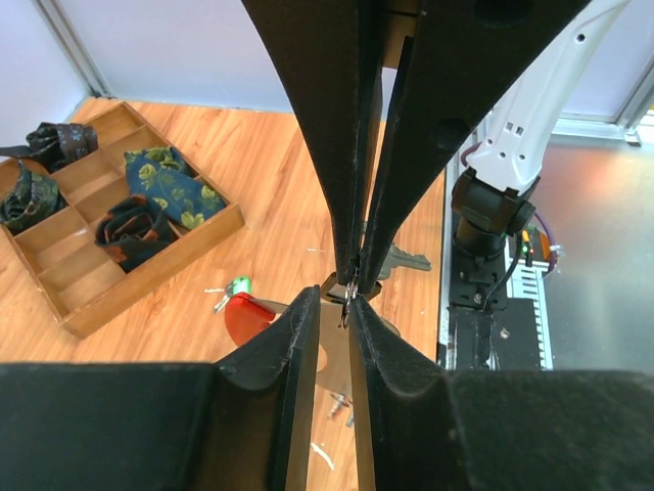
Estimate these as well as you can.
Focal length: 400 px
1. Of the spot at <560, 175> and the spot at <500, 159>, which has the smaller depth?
spot at <500, 159>
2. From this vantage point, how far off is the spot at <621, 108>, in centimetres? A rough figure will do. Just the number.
67
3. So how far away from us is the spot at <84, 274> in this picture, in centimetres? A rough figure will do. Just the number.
55
